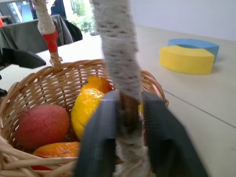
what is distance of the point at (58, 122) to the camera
About 7.4 in

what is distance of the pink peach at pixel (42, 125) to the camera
About 6.9 in

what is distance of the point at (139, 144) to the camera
About 3.3 in

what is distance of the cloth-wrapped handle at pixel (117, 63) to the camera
About 2.6 in

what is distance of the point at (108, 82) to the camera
About 9.8 in

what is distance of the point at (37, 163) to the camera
About 3.6 in

